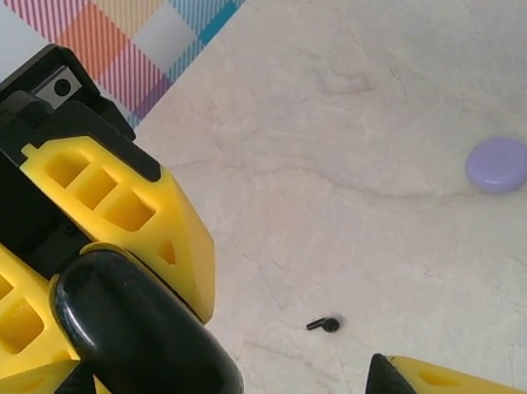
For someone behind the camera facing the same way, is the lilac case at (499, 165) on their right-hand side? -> Yes.
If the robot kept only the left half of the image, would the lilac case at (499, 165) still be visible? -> No.
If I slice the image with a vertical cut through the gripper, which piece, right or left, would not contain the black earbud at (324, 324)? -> Left.
